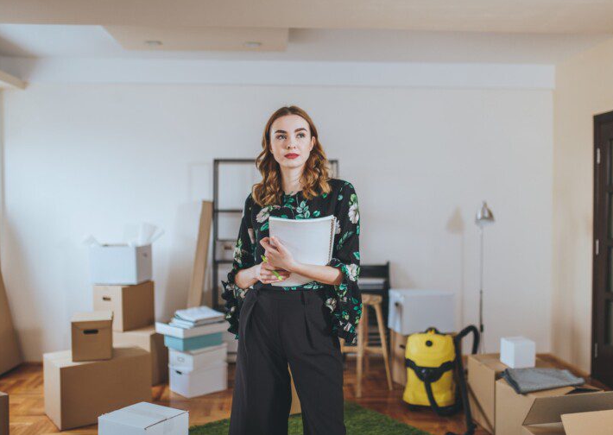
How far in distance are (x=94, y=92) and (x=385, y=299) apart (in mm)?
2920

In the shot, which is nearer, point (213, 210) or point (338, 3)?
point (338, 3)

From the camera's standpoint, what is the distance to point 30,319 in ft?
13.4

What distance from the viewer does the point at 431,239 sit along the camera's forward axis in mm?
4250

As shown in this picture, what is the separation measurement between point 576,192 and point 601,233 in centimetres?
45

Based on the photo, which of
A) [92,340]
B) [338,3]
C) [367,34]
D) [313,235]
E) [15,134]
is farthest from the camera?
[15,134]

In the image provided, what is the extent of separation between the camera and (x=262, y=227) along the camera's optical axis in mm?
1541

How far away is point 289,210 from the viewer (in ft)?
4.94

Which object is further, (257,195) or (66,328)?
(66,328)

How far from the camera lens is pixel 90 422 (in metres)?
2.89

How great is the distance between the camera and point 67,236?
4120mm

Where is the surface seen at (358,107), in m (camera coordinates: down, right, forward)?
(-0.93, 0.44, 4.20)

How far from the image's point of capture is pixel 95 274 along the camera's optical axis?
3.60 m

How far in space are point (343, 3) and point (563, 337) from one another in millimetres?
3296

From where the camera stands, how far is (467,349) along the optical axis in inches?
167

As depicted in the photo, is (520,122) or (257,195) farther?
(520,122)

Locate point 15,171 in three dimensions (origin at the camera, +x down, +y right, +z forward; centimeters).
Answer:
(-38, -237, 408)

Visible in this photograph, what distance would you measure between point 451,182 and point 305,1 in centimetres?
231

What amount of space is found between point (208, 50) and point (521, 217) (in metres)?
2.92

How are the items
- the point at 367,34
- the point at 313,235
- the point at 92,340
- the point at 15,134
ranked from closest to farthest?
the point at 313,235 < the point at 92,340 < the point at 367,34 < the point at 15,134

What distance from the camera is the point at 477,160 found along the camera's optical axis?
168 inches

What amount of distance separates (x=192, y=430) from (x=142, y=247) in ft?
4.67

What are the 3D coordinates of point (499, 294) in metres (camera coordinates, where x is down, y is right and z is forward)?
(0.66, 1.66, 4.28)
